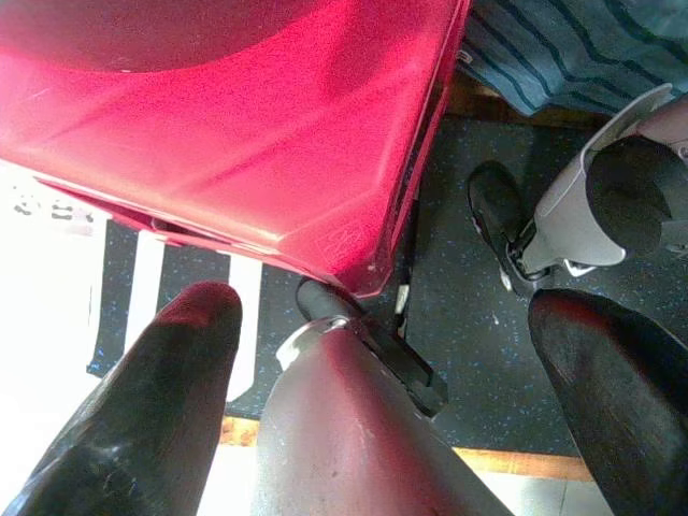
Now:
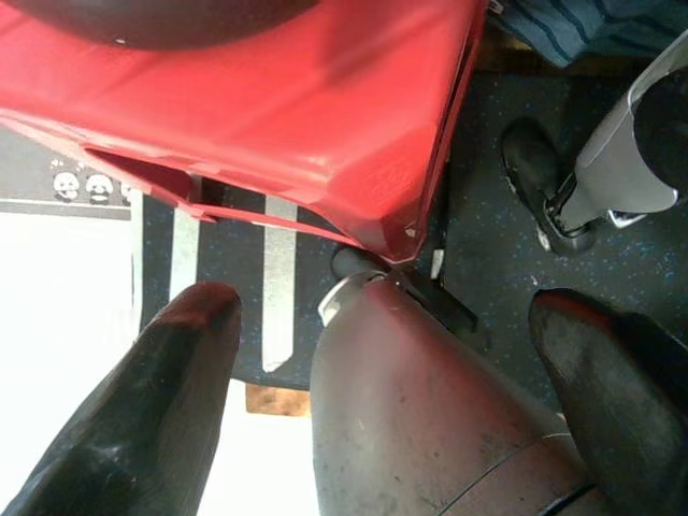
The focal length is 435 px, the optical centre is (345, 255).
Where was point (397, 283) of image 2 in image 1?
[355, 332]
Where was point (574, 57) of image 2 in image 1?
[539, 107]
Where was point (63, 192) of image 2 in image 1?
[24, 205]
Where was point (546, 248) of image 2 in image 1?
[508, 289]
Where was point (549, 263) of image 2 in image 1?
[511, 303]
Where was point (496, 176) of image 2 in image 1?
[462, 216]
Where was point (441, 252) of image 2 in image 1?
[406, 287]
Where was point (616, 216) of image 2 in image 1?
[571, 265]
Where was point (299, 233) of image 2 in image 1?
[265, 264]
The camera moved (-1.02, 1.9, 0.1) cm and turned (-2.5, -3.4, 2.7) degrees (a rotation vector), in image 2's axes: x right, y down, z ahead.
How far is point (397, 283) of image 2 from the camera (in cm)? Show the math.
Match in image 1: (355, 332)
Lens distortion: small
With the camera's turn undone = (355, 332) rotated by (2.5, 3.4, -2.7) degrees = (384, 312)
Parallax in y = 312 - 283 = 29 px
Pixels from centre = 312 - 255 = 57 px
Depth = (focal length * move down - pixels from centre * move ahead) / parallax = (435 * 1.9 - 57 * 0.1) / 29 = (826.5 - 5.7) / 29 = 820.8 / 29 = 28.3 cm
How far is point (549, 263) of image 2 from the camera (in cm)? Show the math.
Match in image 1: (511, 303)
Lens distortion: small
With the camera's turn undone = (511, 303) rotated by (2.5, 3.4, -2.7) degrees = (542, 276)
Parallax in y = 276 - 263 = 13 px
Pixels from centre = 276 - 255 = 21 px
Depth = (focal length * move down - pixels from centre * move ahead) / parallax = (435 * 1.9 - 21 * 0.1) / 13 = (826.5 - 2.1) / 13 = 824.4 / 13 = 63.4 cm
